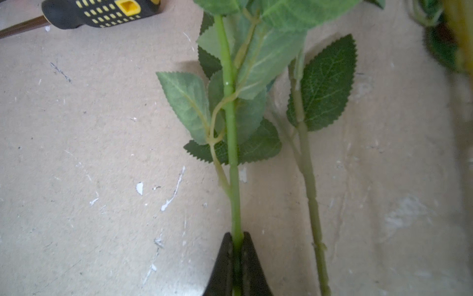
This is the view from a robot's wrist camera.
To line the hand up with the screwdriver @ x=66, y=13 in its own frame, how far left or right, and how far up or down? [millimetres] You'd move 131 mm to the left and 117 mm up.
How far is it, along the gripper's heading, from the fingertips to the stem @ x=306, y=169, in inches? About 0.8 in along the axis.
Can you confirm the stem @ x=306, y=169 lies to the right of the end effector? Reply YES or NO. YES
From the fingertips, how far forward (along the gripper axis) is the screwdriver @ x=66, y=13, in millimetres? 92 mm ahead.
